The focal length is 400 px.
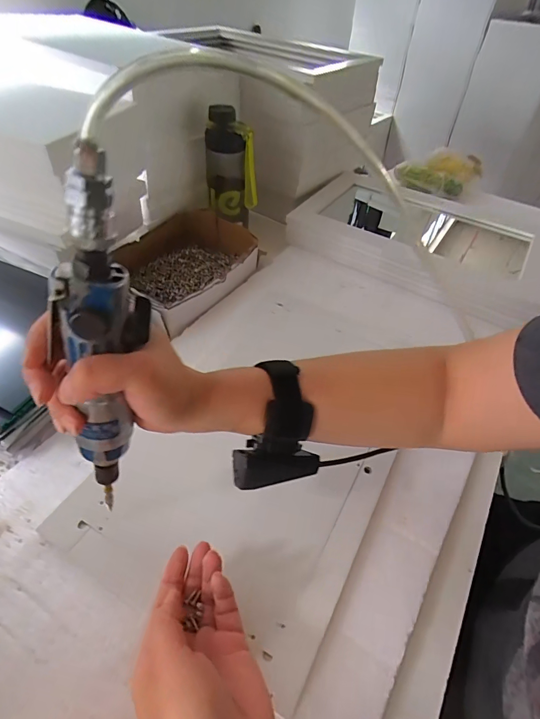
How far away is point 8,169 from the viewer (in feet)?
1.519

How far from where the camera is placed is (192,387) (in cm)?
26.8

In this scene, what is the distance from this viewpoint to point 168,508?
369 millimetres

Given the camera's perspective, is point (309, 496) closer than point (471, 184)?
Yes

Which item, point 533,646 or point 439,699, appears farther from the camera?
point 439,699

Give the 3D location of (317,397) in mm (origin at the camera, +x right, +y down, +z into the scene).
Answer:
(37, 29, 308)

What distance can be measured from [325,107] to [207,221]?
1.099 feet

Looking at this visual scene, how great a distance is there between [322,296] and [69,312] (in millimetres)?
479

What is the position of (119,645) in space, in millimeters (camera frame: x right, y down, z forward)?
(-116, 222, 310)

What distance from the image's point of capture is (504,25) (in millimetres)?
1546

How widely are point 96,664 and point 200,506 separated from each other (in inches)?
5.28

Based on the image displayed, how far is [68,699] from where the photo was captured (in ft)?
0.948

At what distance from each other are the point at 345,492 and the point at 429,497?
9.1 centimetres

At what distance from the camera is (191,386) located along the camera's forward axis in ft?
0.878

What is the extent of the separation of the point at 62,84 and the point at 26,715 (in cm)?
72.5

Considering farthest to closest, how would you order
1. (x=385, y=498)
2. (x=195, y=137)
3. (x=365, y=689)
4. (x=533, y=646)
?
(x=195, y=137) > (x=385, y=498) > (x=365, y=689) > (x=533, y=646)

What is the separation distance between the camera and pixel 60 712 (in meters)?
0.284

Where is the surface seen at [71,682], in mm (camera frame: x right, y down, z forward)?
(-146, 238, 295)

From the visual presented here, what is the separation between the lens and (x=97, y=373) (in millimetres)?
222

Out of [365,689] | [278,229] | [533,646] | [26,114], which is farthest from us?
[278,229]

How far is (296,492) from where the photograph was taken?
15.28 inches

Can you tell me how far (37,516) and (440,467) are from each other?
0.407 m
